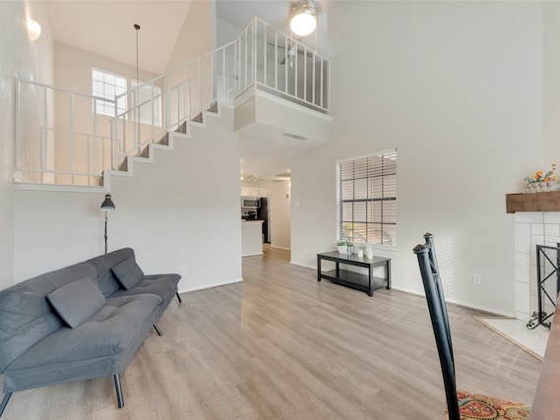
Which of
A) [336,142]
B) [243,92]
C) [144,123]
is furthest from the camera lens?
[144,123]

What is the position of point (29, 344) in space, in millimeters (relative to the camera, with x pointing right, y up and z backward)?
(-1507, -810, -1564)

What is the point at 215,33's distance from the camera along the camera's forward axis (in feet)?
14.6

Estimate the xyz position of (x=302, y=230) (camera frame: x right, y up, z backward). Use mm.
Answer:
(480, -435, -5408)

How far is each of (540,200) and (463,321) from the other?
140 centimetres

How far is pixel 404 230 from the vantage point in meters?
3.66

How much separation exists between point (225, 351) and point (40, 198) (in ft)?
8.39

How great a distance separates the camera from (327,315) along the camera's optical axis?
9.49 ft

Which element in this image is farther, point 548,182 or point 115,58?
point 115,58

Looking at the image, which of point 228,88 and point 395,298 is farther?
point 228,88

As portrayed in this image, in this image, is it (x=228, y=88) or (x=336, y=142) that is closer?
(x=336, y=142)

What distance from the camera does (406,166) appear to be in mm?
3594

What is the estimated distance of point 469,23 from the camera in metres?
2.96

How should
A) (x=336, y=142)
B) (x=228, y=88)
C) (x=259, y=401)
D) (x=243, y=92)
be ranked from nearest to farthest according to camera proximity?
1. (x=259, y=401)
2. (x=243, y=92)
3. (x=336, y=142)
4. (x=228, y=88)

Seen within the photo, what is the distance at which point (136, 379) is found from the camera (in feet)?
6.06

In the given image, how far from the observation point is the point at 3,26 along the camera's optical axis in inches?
88.0

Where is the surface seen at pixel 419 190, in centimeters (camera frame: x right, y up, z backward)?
(190, 27, -346)

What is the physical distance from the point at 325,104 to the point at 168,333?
4660mm

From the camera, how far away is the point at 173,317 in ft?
9.53

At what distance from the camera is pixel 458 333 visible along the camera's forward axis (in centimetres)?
241

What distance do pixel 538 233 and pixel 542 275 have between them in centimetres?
41

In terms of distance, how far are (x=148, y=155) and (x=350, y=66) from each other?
11.7ft

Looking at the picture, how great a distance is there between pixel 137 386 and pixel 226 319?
1.12 metres
